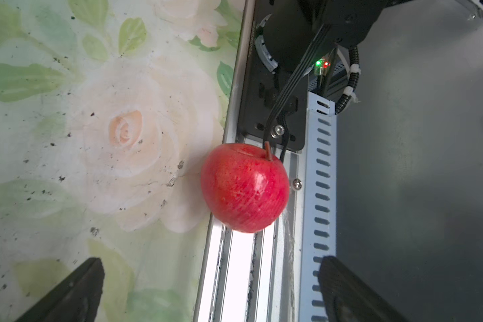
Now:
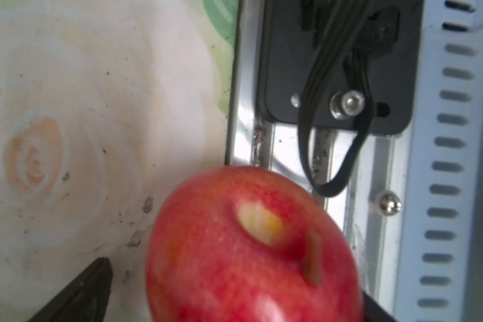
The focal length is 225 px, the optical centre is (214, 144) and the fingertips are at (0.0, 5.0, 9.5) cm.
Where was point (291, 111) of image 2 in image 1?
[254, 130]
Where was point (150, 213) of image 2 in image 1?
[181, 169]
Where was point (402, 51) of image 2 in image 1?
[299, 115]
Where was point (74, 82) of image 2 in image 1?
[153, 97]
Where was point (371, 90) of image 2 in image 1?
[287, 127]
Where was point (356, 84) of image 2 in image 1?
[280, 123]
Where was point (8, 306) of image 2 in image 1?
[90, 210]
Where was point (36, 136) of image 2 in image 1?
[129, 117]
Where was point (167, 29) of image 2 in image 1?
[200, 84]
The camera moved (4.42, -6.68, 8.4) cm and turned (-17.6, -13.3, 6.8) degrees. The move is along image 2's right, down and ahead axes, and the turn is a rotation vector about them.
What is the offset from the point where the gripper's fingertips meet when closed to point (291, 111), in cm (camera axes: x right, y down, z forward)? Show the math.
Same point in image 1: (254, 130)
Lens distortion: small
Without the rotation = (254, 130) rotated by (17.6, 13.3, -6.8) degrees = (310, 44)
Shift in y = 44 - 111 = -67 px
Pixels from centre = 44 - 144 = -100 px
Depth = (focal length * move down - pixels from centre * move ahead) / shift = (225 * (-6.68) - (-100) * 8.4) / (-67) = (-1503 - (-840)) / (-67) = -663 / (-67) = 9.9 cm
Right of the camera = (x - centre x) * depth / focal length = (291 - 214) * 9.9 / 225 = 3.4 cm
Down from the camera = (y - centre y) * depth / focal length = (111 - 144) * 9.9 / 225 = -1.5 cm
Offset = (right, down, depth) - fingertips = (3.4, -1.5, 9.9) - (0.0, 5.0, 9.5) = (3.4, -6.5, 0.4) cm
Would the fingertips close on that exact spot? no
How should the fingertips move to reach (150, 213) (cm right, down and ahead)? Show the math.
Same point in image 1: (181, 169)
Lens distortion: small
Without the rotation = (181, 169) rotated by (17.6, 13.3, -6.8) degrees = (233, 100)
Shift in y = 100 - 213 = -113 px
Pixels from centre = 100 - 144 = -44 px
Depth = (focal length * move down - pixels from centre * move ahead) / shift = (225 * (-6.68) - (-44) * 8.4) / (-113) = (-1503 - (-369.6)) / (-113) = -1133.4 / (-113) = 10.0 cm
Right of the camera: about -2.8 cm
Down from the camera: about 2.9 cm
Offset = (right, down, depth) - fingertips = (-2.8, 2.9, 10.0) - (0.0, 5.0, 9.5) = (-2.8, -2.1, 0.5) cm
Would the fingertips close on that exact spot? maybe
